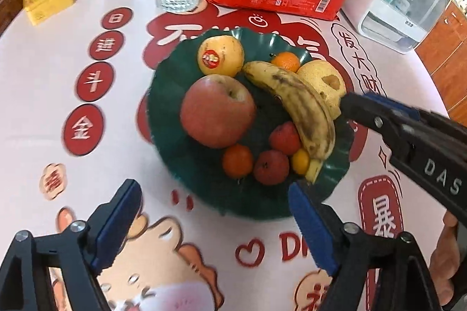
A person stands in front of the camera, facing it. Which of their hands, left or right, is nearer to the bruised yellow pear? left
Suppose the bruised yellow pear gets flicked horizontally so it leaves the picture as soon as possible. Does it go left or right? right
